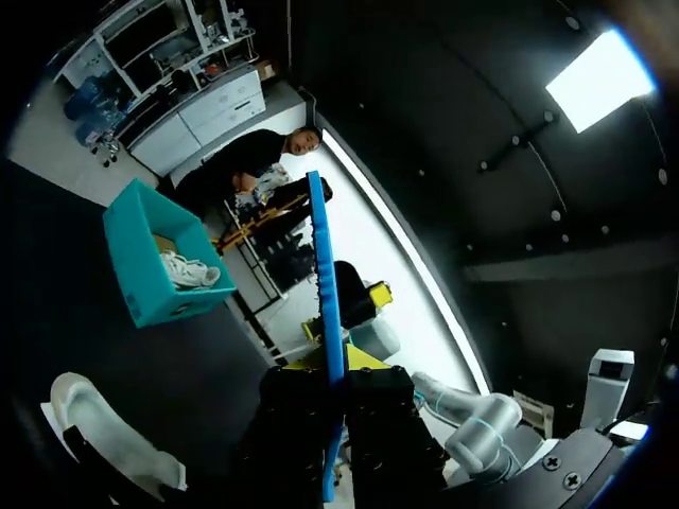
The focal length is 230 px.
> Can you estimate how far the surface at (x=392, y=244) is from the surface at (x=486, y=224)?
1.46 m
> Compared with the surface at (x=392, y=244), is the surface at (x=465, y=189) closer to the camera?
Yes
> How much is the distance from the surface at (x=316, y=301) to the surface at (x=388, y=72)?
3.32 m
